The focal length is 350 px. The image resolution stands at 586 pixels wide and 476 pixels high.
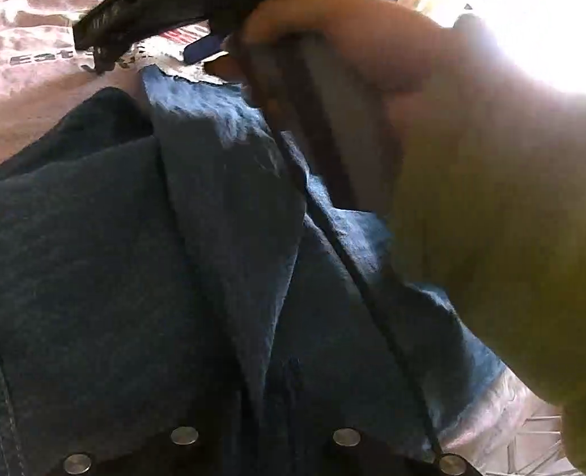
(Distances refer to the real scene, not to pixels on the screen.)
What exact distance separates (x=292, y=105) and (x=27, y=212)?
115 mm

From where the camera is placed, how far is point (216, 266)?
0.402 feet

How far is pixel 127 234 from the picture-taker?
116mm

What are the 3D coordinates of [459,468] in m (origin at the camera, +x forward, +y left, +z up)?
(0.062, -0.041, -0.052)

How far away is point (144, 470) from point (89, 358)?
0.152 feet

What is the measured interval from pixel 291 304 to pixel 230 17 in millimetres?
131

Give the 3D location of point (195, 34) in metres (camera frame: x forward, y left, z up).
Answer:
(0.337, 0.104, 0.236)

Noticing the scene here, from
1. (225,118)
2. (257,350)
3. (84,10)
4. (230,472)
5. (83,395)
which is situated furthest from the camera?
(84,10)

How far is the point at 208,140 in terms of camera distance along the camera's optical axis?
15.8 cm

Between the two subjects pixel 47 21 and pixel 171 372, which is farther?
pixel 47 21

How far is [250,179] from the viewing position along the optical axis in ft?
0.511

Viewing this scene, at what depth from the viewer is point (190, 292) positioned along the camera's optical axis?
116 millimetres

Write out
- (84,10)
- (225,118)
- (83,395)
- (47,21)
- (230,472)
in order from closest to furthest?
(230,472) → (83,395) → (225,118) → (47,21) → (84,10)

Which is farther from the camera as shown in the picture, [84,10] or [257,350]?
[84,10]

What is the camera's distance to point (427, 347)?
15.7cm

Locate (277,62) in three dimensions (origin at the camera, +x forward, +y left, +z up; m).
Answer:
(0.140, 0.005, 0.078)

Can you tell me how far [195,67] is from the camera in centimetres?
26.5

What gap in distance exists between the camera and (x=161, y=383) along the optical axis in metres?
0.097

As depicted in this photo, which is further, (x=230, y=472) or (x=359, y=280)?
(x=359, y=280)

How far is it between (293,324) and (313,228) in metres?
0.049

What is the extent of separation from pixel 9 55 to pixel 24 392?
0.889 feet

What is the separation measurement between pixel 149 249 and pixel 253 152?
0.076 m

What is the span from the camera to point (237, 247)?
0.429 feet
